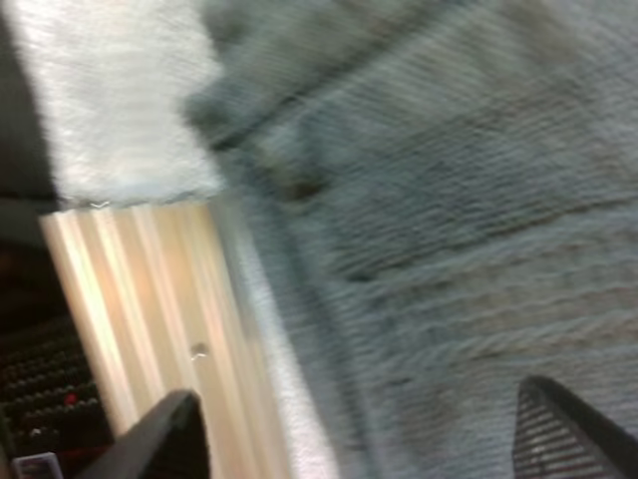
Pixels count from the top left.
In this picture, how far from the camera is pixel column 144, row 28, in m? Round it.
Looks like 0.21m.
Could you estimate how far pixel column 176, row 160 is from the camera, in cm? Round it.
About 22cm from the camera.
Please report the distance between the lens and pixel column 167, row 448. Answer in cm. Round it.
Maybe 8cm.
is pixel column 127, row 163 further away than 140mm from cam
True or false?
True.
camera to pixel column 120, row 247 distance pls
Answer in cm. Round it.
That's 24cm.
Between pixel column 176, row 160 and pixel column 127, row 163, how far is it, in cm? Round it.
Around 2cm.
